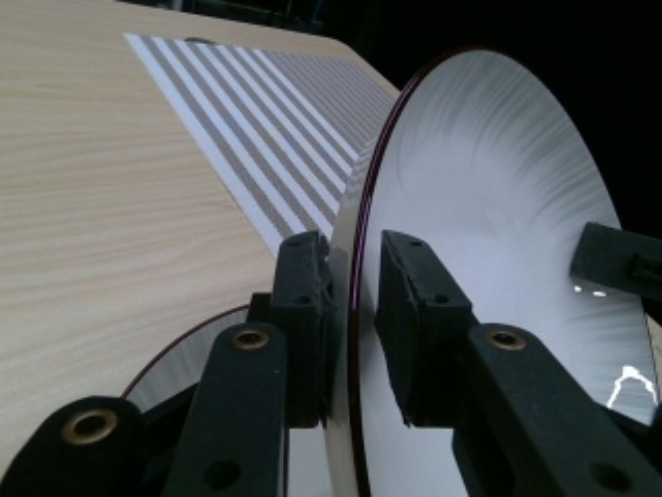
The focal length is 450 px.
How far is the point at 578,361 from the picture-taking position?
19.5 cm

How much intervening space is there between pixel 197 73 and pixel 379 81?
26.4 cm

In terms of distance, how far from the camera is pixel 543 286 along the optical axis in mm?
196

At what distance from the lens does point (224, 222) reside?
27.9 centimetres

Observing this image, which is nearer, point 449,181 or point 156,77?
point 449,181

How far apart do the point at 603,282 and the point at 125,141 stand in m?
0.285

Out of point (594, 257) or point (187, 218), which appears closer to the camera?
point (594, 257)

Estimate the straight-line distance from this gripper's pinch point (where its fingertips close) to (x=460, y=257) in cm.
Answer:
7.5

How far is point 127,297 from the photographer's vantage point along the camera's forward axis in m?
0.214

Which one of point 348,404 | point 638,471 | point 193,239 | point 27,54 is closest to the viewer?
point 638,471

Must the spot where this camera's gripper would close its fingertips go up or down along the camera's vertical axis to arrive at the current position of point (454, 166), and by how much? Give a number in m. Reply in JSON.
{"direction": "up", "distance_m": 0.037}

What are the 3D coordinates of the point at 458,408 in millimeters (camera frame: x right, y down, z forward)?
(21, 27, 76)

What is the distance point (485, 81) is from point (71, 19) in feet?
1.252

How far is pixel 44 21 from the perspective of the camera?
0.359m

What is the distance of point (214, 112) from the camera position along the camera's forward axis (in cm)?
36.5

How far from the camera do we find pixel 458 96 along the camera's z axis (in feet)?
0.497

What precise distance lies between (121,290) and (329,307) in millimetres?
165

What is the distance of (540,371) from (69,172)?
0.889ft

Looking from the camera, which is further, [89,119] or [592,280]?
[89,119]

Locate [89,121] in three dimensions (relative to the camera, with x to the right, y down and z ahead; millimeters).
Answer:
(-162, -86, 294)

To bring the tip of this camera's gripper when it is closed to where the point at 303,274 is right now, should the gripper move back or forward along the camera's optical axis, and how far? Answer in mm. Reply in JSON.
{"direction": "back", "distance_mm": 26}

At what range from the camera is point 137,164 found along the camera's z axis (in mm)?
283

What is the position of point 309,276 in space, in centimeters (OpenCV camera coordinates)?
(-0.4, 0.5, 8.7)

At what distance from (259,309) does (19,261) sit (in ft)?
0.578

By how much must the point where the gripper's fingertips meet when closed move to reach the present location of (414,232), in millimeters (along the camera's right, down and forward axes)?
(24, -13, 42)

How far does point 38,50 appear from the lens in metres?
0.327

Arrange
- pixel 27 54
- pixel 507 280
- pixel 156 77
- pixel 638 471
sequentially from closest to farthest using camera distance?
pixel 638 471 → pixel 507 280 → pixel 27 54 → pixel 156 77
